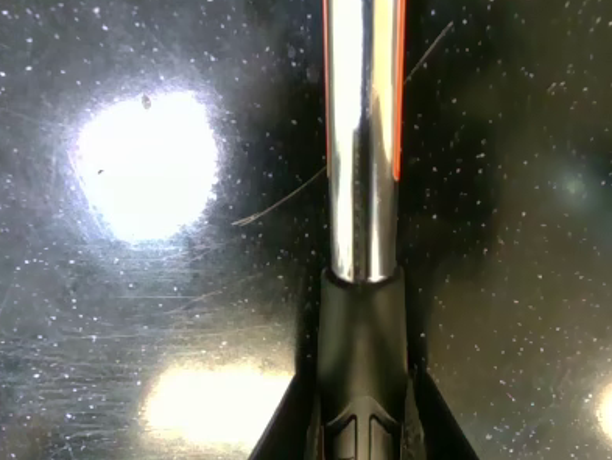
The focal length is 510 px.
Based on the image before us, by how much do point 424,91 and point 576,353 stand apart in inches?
2.31

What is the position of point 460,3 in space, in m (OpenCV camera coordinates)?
(0.022, -0.032, 0.071)

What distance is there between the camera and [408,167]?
81 millimetres

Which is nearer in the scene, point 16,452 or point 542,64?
point 542,64

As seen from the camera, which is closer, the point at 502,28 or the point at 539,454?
the point at 502,28

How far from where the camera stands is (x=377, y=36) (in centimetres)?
6.5

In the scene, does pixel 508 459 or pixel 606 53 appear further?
pixel 508 459

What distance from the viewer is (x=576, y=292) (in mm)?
88

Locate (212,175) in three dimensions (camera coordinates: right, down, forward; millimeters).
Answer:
(-15, -9, 84)

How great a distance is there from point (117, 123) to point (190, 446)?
6.7 centimetres

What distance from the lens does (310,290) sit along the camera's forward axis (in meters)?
0.092

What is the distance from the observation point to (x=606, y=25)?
0.229 feet

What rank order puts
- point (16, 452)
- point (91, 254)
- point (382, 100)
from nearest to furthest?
point (382, 100)
point (91, 254)
point (16, 452)

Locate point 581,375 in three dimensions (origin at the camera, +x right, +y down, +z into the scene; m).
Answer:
(0.054, 0.028, 0.095)

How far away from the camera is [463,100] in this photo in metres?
0.076

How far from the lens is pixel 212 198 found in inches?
3.39

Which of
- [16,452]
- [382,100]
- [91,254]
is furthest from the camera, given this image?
[16,452]

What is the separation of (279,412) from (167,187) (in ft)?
0.131

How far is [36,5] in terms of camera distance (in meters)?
0.075

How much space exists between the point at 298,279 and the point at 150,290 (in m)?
0.026

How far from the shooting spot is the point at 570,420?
0.100 metres

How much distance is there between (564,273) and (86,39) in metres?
0.086
